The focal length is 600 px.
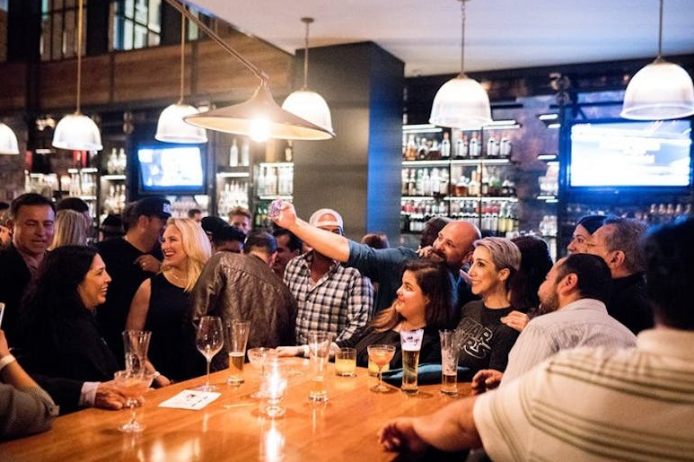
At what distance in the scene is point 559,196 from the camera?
574 cm

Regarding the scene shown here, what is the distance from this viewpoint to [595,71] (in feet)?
18.1

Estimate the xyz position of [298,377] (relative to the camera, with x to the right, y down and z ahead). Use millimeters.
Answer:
(-195, 596, 2437)

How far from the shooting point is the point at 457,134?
249 inches

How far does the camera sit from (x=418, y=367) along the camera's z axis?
2.40 meters

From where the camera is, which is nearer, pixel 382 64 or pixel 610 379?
pixel 610 379

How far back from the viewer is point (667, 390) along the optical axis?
108cm

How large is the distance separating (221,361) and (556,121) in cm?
429

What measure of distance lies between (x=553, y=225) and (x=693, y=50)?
1993 millimetres

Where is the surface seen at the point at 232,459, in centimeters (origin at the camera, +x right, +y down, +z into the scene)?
(-29, 59, 155)

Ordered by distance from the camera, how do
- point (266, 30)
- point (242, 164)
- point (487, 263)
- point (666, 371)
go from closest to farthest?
point (666, 371), point (487, 263), point (266, 30), point (242, 164)

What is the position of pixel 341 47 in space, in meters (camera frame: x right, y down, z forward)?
(-0.04, -1.64, 5.38)

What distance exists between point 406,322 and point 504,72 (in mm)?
3896

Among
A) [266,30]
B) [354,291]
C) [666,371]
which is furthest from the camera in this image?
[266,30]

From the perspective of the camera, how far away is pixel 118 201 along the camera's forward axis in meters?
7.97

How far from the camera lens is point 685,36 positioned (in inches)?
184

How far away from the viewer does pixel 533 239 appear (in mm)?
3166

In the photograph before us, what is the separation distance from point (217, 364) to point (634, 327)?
195 cm

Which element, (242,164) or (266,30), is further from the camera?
(242,164)

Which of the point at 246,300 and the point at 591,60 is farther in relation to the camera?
the point at 591,60

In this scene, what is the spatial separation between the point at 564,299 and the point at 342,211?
338 cm

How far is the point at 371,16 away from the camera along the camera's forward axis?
4584 mm

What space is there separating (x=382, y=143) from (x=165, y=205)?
225 cm
